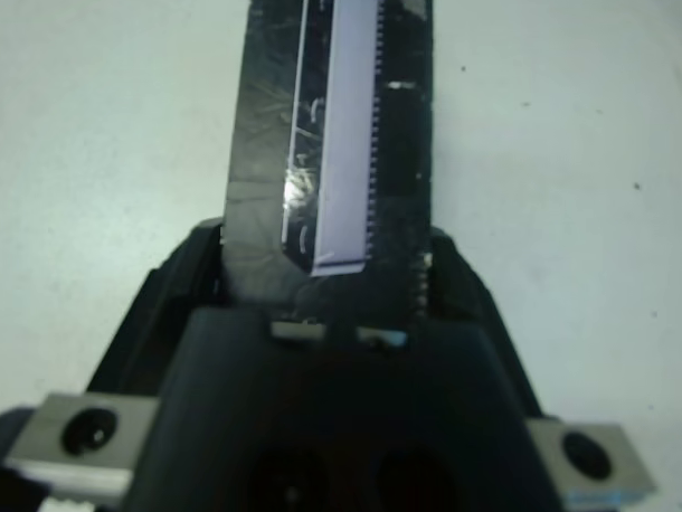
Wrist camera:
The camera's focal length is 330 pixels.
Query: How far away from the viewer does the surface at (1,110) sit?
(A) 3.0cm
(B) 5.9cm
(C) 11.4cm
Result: C
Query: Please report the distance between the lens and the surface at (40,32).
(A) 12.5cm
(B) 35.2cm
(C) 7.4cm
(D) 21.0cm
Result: A
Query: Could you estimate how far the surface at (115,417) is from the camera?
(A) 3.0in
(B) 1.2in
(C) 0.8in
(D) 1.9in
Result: D
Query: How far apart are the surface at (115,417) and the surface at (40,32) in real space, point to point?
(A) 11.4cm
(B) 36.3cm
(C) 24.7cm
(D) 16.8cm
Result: D
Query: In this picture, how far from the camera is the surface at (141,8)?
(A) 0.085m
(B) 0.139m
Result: B
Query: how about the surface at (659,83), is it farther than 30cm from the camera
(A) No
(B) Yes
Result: A
